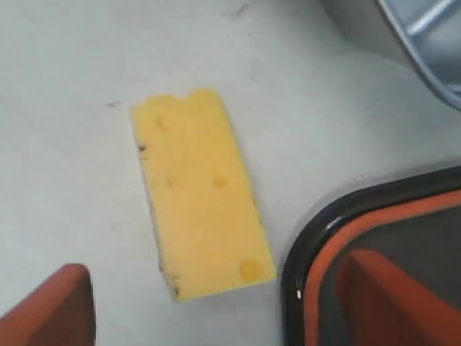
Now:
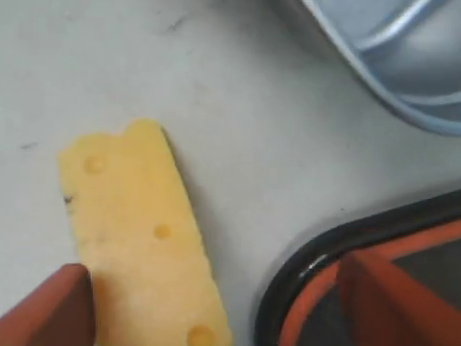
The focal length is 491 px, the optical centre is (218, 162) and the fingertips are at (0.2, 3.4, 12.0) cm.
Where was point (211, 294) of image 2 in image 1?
[259, 237]
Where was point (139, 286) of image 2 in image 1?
[200, 224]
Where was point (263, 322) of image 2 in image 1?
[292, 266]
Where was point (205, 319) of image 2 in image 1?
[254, 255]
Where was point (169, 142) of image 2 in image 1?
[225, 109]
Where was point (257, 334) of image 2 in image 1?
[286, 276]
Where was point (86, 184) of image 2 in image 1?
[157, 137]
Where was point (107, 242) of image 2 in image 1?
[174, 186]
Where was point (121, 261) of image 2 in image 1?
[186, 202]
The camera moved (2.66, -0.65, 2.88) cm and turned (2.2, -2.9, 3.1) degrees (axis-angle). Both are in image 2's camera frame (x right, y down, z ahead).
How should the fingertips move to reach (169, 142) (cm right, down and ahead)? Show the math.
Same point in image 1: (225, 109)
Lens distortion: small
Without the rotation = (225, 109) rotated by (-2.2, 2.9, -3.1) degrees = (247, 127)
Parallax in x = 247 - 169 = 78 px
Pixels from centre = 247 - 218 = 29 px
Depth = (focal length × move right - pixels from centre × move ahead) / parallax = (491 × 2.66 - 29 × 2.88) / 78 = (1306.06 - 83.52) / 78 = 1222.54 / 78 = 15.7 cm
Right of the camera = (x - centre x) × depth / focal length = (169 - 218) × 15.7 / 491 = -1.6 cm
Down from the camera = (y - centre y) × depth / focal length = (142 - 162) × 15.7 / 491 = -0.6 cm
From the fingertips = (right, down, depth) - fingertips = (-1.6, -0.6, 15.7) - (0.2, 3.4, 12.0) = (-1.8, -4.0, 3.7) cm
Would the fingertips close on that exact spot? no
